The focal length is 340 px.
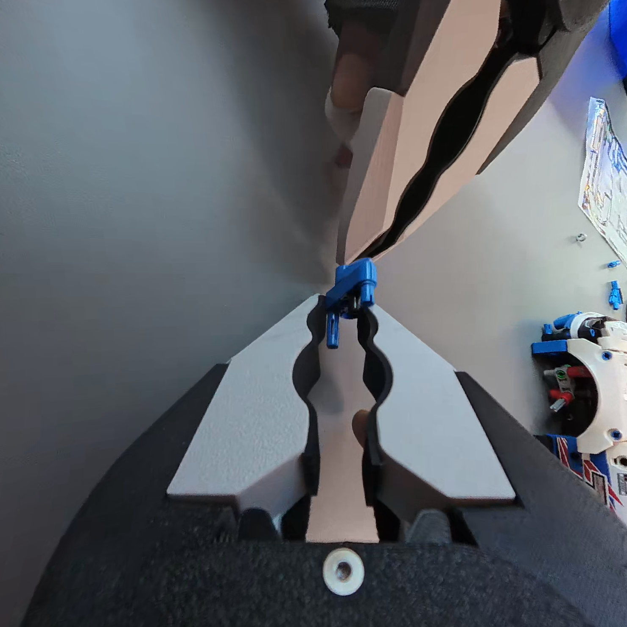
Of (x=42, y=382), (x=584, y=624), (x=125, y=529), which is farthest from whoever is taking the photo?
(x=42, y=382)

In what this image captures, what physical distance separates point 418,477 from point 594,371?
0.674 ft

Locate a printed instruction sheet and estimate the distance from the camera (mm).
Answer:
[619, 207], 365 mm

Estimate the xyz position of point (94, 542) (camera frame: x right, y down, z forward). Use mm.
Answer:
(-35, 38, 58)

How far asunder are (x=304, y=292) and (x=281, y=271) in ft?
0.04

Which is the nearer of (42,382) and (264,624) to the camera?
(264,624)

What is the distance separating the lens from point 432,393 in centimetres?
8.3

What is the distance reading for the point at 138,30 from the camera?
0.14 metres

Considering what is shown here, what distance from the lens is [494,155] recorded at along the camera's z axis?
0.14 m

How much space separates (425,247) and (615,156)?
0.38 meters

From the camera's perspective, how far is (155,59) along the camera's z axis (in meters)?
0.14

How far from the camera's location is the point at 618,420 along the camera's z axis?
7.32 inches

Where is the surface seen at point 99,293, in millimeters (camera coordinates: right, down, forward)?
(-68, -6, 118)

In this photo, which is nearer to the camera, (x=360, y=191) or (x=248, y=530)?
(x=248, y=530)

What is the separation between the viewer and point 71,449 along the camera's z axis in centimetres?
10.7

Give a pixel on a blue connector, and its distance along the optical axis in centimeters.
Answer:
(353, 286), 12.5 centimeters

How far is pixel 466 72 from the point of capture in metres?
0.11

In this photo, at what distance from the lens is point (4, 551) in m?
0.10

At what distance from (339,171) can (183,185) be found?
76 millimetres
